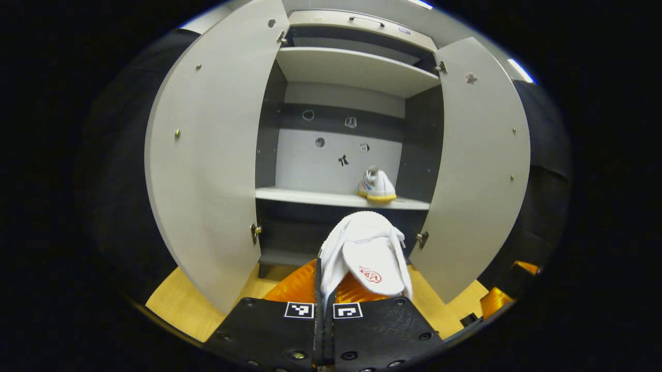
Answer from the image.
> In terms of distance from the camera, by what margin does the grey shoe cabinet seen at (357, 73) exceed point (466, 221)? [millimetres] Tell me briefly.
Approximately 169 mm.
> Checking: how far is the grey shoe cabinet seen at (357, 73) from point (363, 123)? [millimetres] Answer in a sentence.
The distance is about 221 mm.
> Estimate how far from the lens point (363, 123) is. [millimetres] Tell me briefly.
About 565 mm from the camera.
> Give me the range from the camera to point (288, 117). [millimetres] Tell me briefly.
Looks like 555 mm.
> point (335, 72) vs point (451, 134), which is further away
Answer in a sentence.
It would be point (335, 72).
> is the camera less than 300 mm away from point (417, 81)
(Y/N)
N.
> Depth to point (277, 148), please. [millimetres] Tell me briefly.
Around 590 mm.
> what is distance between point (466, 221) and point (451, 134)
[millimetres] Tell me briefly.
Estimated: 228 mm.
